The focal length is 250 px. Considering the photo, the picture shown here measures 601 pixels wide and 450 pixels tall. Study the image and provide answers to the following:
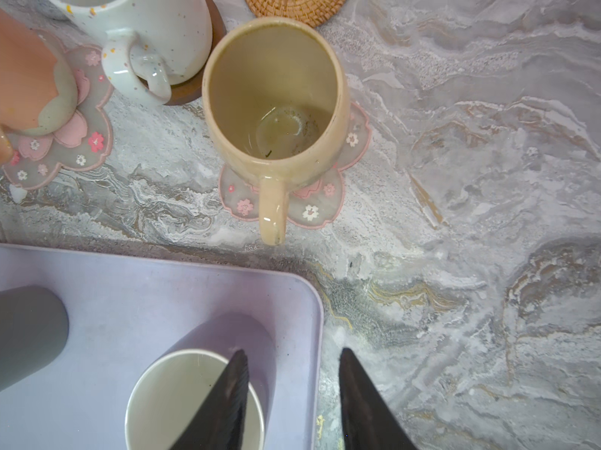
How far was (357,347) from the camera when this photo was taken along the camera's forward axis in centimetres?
23.7

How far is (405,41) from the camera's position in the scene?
0.782 feet

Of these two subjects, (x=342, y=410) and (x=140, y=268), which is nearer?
(x=342, y=410)

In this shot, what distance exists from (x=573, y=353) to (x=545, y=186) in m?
0.14

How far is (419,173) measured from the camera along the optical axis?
23.7cm

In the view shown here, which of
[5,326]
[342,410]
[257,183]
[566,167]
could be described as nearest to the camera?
[342,410]

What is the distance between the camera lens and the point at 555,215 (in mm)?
233

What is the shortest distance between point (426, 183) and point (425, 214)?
2.6cm

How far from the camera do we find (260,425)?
0.15m

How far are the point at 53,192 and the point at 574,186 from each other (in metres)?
0.49

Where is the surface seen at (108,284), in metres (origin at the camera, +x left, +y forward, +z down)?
(0.188, 0.243, 0.055)

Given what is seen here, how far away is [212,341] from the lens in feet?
0.54

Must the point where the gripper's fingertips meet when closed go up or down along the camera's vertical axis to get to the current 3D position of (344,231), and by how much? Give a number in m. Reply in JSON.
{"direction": "up", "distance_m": 0.043}

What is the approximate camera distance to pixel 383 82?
0.783 feet

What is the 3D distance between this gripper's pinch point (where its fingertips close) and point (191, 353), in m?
0.09

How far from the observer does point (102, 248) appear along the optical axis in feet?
0.81

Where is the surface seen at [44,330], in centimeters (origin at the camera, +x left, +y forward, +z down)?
(23.1, 22.2, 8.9)

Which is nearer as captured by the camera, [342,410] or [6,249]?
[342,410]

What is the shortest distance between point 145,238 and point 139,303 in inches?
2.33

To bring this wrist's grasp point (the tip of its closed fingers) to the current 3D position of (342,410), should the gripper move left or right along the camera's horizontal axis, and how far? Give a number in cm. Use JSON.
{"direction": "right", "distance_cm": 1.9}

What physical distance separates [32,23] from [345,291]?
1.352ft

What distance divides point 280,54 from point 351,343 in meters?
0.23

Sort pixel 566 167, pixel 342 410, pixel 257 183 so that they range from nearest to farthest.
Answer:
1. pixel 342 410
2. pixel 257 183
3. pixel 566 167

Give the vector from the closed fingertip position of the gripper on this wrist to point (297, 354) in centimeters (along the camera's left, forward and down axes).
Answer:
(-0.2, 14.0, 6.3)

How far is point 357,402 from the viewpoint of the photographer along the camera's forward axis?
0.07 metres

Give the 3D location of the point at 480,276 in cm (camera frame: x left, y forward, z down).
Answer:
(-16.1, 23.4, 4.3)
